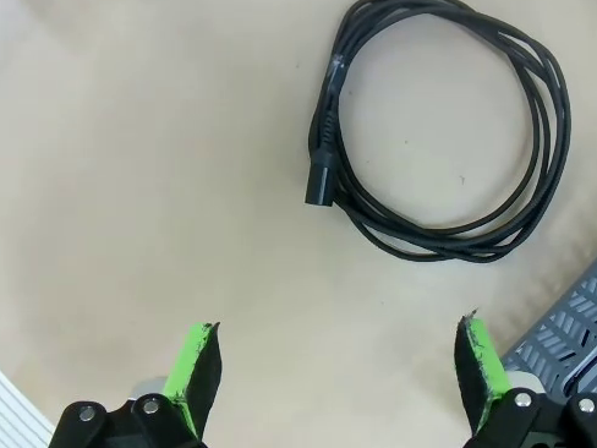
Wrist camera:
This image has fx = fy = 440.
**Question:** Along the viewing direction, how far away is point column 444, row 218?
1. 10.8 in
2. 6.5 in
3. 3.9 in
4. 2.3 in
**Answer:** 1

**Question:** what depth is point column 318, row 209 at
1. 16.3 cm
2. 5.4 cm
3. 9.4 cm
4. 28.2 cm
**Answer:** 4

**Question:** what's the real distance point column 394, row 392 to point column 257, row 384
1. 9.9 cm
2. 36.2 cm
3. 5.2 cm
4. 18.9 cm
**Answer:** 1

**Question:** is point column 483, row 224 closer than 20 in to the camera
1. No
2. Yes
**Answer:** 2

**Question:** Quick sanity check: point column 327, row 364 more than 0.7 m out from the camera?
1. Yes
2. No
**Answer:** 2

